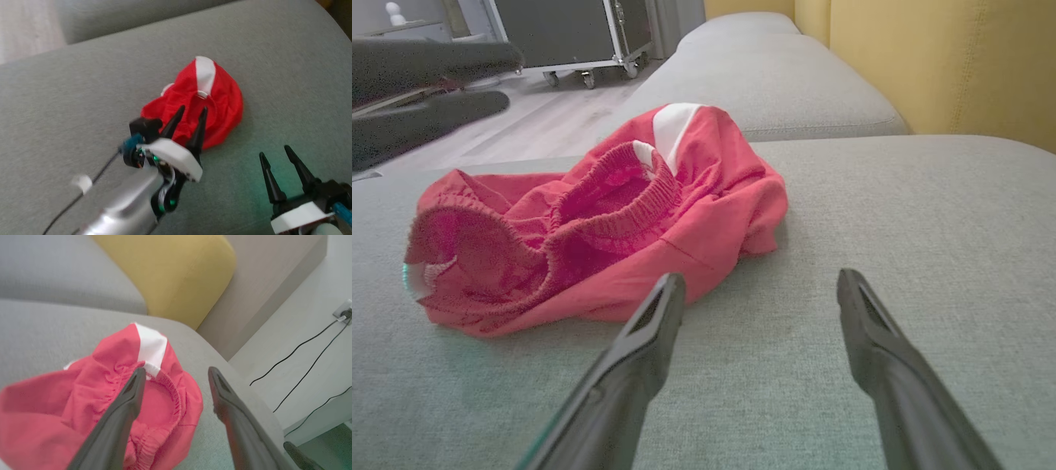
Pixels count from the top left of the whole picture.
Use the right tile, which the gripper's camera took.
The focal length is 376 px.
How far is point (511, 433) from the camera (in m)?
0.169
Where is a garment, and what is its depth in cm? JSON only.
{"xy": [587, 230], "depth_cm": 19.0}
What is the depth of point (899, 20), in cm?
71.9
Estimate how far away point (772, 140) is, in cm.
63.0
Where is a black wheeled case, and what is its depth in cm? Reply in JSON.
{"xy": [572, 4], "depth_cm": 222.8}
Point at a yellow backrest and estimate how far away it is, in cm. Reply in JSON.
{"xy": [991, 32], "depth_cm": 50.4}
